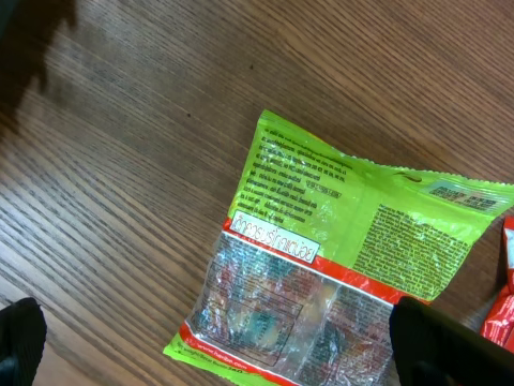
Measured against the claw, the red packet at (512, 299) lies right.
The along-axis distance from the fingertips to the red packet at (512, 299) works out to 83 millimetres.
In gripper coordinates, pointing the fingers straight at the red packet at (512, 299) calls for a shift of 171 millimetres to the right and 71 millimetres down.
